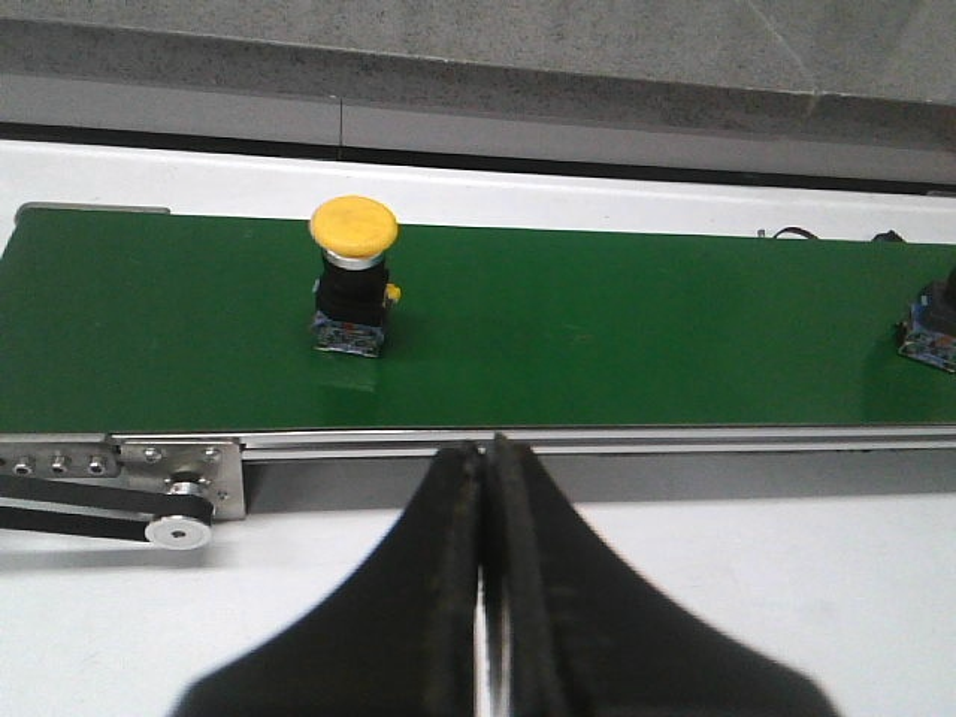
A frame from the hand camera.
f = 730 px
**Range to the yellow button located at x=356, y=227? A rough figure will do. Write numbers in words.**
thirty-one centimetres

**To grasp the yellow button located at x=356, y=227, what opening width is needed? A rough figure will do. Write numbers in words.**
four centimetres

